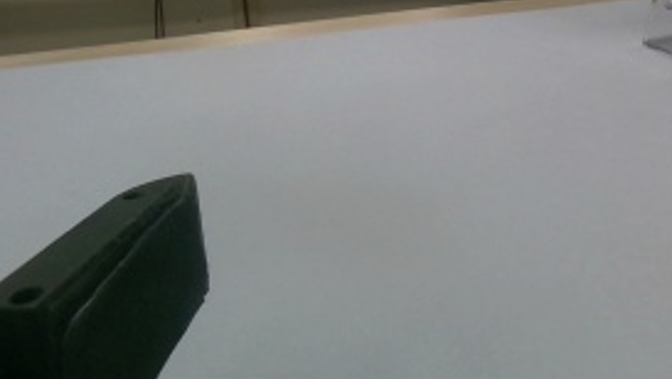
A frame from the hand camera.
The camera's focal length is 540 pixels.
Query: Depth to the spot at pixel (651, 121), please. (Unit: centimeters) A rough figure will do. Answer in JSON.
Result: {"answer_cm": 31}
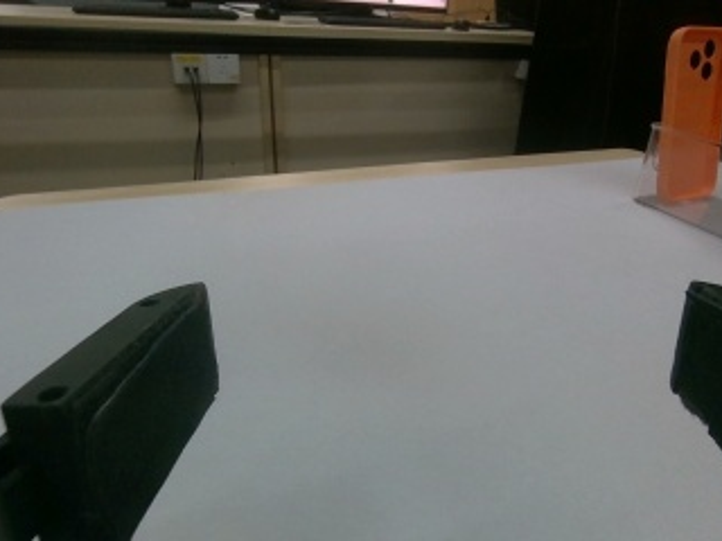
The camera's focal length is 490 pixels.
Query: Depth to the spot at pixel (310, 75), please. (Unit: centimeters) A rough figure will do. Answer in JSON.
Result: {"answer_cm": 148}
